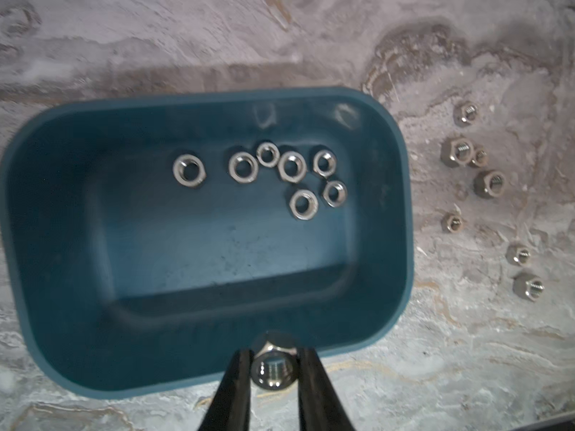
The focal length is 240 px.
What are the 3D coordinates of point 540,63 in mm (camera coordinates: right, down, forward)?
(249, -140, 256)

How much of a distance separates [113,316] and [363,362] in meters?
0.230

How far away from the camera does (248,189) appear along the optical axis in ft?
0.677

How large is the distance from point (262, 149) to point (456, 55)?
202 mm

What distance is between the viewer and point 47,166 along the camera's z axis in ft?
0.465

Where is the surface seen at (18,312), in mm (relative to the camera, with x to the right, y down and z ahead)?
(-152, 51, 126)

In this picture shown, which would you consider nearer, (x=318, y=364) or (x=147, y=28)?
(x=318, y=364)

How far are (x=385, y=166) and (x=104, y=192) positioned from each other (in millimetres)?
215

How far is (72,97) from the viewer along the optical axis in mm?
180

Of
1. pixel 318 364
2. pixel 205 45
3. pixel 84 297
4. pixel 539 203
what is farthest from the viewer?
pixel 539 203

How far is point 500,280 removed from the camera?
0.868 feet

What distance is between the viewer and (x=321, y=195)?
21.5cm

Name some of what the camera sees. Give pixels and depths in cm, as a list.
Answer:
- nut (273,372): 8.9 cm

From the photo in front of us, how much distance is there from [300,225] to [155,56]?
175mm

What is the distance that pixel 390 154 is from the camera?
17.0cm

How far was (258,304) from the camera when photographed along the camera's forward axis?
20.9cm

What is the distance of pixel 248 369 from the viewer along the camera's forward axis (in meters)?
0.083

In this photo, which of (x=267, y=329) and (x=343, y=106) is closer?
(x=343, y=106)
